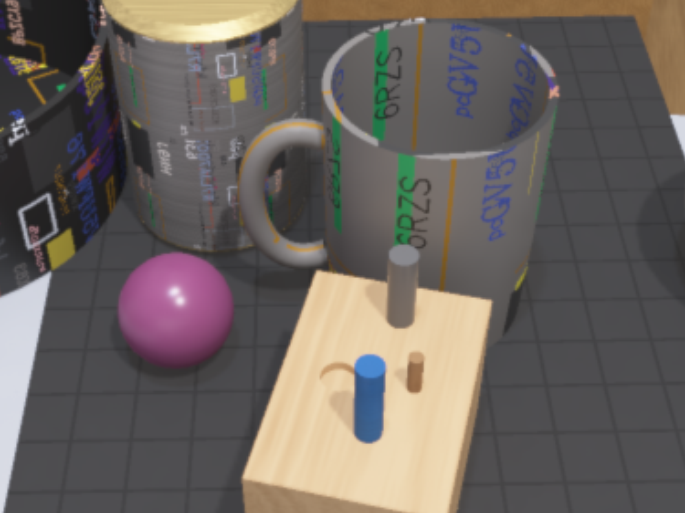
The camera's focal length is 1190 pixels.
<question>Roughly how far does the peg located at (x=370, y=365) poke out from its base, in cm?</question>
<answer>3</answer>
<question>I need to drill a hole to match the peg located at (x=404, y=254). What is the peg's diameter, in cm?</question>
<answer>1</answer>
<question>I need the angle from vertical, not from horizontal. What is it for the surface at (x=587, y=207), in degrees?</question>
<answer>90</answer>
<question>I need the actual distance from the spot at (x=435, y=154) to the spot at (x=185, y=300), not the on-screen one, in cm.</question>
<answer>11</answer>
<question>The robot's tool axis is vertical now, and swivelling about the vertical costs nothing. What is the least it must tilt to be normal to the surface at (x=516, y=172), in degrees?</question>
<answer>90</answer>
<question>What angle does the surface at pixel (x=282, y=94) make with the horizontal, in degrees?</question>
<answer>90</answer>
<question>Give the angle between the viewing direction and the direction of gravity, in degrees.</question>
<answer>46</answer>
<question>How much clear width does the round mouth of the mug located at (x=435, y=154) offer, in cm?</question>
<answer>7</answer>
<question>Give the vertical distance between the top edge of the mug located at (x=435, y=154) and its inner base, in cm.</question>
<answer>10</answer>
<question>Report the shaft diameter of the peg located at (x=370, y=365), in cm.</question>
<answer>1</answer>
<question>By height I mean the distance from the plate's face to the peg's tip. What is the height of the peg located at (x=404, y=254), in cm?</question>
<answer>3</answer>
